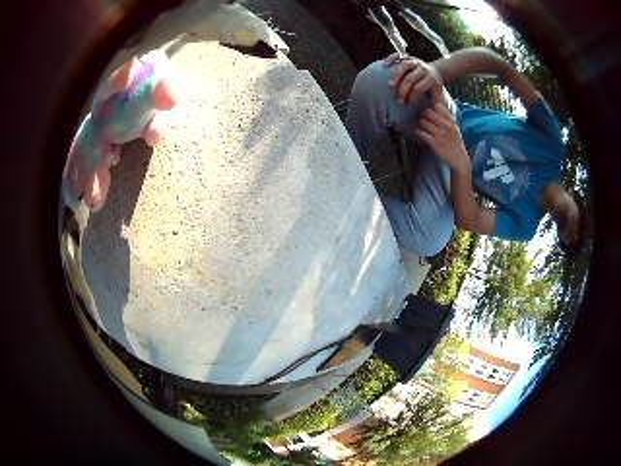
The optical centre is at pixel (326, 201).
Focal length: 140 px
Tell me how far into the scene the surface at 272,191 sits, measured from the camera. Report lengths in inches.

Approximately 6.3 in.

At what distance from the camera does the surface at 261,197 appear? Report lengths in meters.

Approximately 0.153 m.

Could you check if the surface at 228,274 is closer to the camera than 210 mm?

Yes.

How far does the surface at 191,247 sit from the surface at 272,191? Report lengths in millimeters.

Approximately 108 mm.

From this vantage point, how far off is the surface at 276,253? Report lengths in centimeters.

Approximately 17.9 cm.

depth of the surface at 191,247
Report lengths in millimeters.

Approximately 114 mm.

